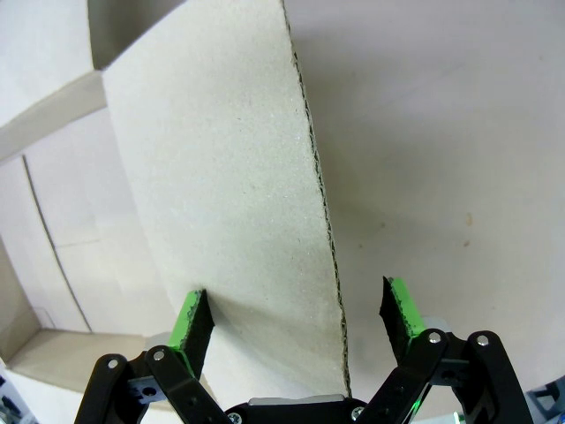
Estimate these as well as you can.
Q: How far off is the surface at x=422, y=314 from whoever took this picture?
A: 0.279 metres
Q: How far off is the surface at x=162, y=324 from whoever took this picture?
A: 0.319 metres
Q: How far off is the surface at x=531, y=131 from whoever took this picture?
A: 0.207 metres
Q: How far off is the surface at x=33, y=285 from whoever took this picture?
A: 0.343 metres
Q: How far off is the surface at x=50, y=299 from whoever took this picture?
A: 0.344 metres
